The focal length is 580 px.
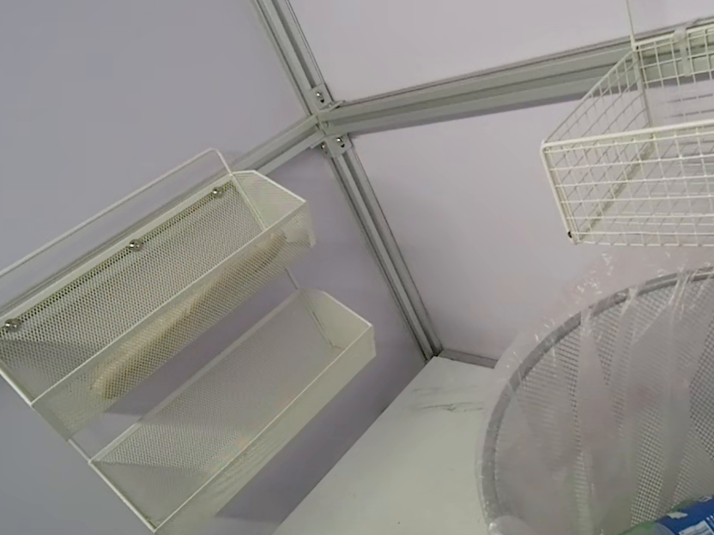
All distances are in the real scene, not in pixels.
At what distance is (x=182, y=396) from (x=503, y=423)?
19.91 inches

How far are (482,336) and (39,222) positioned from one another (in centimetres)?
59.1

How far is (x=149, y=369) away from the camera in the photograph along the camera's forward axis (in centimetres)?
62.6

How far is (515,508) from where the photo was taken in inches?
12.22

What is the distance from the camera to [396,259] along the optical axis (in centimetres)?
94.8

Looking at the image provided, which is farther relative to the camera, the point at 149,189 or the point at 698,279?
the point at 149,189

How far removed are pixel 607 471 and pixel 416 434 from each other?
1.409 ft

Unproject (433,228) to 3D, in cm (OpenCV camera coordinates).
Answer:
(11.6, -5.1, 84.2)

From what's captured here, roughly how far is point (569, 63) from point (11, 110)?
1.846 ft

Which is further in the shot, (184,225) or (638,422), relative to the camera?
(184,225)

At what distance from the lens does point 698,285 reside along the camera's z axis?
0.370 meters

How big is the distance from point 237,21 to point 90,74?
192 millimetres

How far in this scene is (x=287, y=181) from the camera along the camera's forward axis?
859 millimetres

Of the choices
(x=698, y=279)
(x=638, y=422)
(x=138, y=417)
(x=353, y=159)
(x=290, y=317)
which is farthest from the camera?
(x=353, y=159)

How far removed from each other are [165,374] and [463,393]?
0.408 m

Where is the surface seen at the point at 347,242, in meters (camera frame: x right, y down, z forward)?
(-0.008, -0.033, 0.919)

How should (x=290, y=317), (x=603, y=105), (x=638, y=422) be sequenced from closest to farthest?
(x=638, y=422) → (x=603, y=105) → (x=290, y=317)

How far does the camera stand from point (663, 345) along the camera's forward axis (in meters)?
0.390

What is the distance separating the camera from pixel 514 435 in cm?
35.3

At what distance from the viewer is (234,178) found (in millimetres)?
778

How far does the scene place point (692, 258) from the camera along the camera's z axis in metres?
0.373

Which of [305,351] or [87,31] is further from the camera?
[305,351]

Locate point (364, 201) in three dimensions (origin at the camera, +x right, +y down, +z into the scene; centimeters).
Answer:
(1.8, -9.2, 91.2)
